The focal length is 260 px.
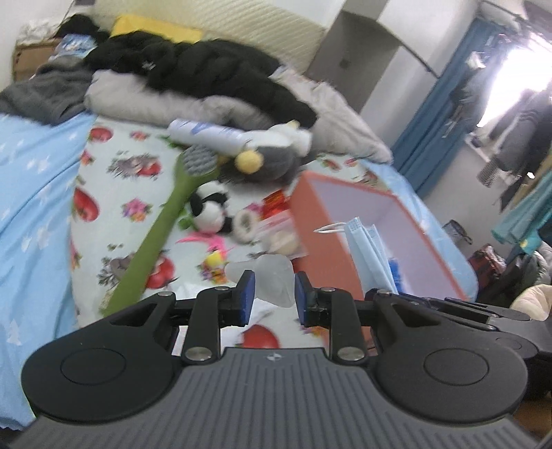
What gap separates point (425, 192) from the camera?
2389 mm

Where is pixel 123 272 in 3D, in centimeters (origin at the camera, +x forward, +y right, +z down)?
(32.9, -22.5, 8.2)

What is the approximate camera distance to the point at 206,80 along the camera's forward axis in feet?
2.260

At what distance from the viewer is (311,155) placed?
0.699m

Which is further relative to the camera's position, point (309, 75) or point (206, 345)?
point (309, 75)

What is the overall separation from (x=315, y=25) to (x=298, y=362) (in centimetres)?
235.6

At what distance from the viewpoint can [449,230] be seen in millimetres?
2033

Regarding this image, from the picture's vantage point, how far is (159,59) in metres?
0.590

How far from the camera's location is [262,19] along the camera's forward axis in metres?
1.547

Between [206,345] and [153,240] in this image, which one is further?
[153,240]

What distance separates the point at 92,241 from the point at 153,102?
480 mm

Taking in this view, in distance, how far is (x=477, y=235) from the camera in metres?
1.923

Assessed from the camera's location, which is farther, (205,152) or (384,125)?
(384,125)

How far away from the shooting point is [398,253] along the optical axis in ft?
2.030

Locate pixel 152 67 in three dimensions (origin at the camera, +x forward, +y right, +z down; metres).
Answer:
(0.595, -0.357, -0.433)

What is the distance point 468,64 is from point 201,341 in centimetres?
249.3

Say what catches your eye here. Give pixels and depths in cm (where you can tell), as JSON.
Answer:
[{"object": "panda plush", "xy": [209, 212], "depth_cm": 43.0}, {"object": "long green brush", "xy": [162, 228], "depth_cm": 39.6}, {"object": "orange box", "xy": [307, 221], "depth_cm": 47.5}, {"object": "grey penguin plush", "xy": [269, 162], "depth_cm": 55.4}, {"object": "white ring", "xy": [246, 221]}, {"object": "white bottle", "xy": [207, 133], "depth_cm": 55.0}]

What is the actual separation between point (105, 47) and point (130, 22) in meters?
0.823
